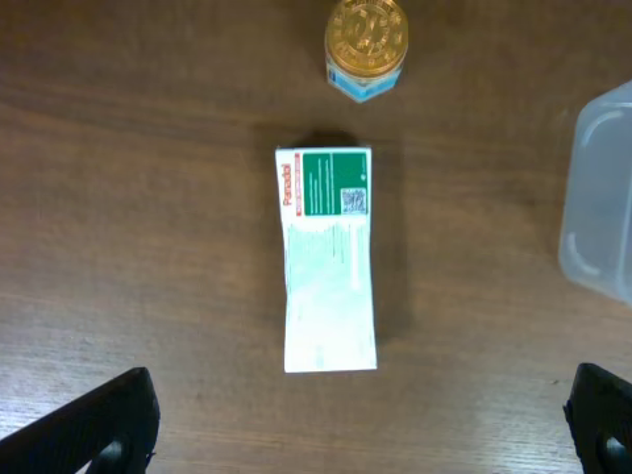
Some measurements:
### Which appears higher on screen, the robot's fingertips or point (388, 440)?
the robot's fingertips

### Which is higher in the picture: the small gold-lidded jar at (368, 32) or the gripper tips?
the small gold-lidded jar at (368, 32)

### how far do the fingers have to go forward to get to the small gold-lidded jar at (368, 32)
153mm

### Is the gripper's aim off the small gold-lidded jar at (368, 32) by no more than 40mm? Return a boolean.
false

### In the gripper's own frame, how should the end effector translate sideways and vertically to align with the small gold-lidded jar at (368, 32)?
right: 1mm / up: 71mm

